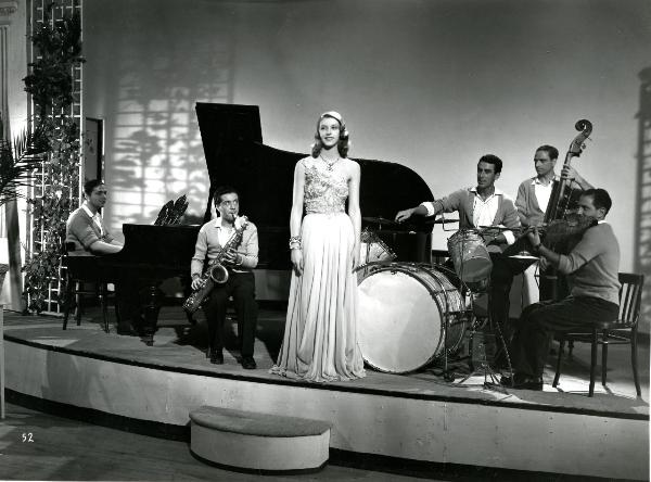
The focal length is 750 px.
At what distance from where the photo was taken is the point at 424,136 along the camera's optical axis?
7312mm

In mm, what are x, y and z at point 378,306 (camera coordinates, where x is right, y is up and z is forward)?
(313, -391, 4453)

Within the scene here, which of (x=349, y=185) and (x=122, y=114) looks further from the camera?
(x=122, y=114)

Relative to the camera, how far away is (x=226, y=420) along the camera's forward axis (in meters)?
4.16

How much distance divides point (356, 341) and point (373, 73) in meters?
3.74

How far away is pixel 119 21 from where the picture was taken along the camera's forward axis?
7.86 meters

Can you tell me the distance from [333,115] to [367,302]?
113 centimetres

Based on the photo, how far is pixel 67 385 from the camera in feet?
16.6

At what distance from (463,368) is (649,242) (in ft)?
7.61

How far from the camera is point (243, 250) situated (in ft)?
15.7

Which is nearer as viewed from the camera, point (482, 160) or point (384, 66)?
point (482, 160)

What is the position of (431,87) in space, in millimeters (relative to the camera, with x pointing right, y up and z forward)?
(1019, 1479, 7207)

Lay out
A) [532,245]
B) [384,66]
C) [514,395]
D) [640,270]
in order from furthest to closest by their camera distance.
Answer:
[384,66]
[640,270]
[532,245]
[514,395]

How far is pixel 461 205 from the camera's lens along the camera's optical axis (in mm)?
5242

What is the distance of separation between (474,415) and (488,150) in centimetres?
372

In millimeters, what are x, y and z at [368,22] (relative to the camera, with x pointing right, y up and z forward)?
(418, 2135, 7305)

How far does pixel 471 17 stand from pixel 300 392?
428cm

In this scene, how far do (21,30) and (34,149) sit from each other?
1685 mm

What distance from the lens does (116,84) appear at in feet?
26.1

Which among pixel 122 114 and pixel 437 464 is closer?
pixel 437 464

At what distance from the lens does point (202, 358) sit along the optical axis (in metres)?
4.86

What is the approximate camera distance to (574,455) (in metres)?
3.79

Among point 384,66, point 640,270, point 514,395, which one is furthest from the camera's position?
point 384,66
